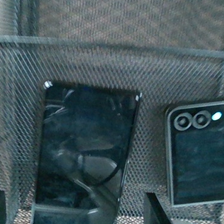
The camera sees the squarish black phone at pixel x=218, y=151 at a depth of 18 cm.
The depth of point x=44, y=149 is 18 cm.
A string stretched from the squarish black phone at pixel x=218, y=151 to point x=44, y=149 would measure 13 cm.
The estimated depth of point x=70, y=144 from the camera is 18 cm.
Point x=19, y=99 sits 18 cm from the camera.
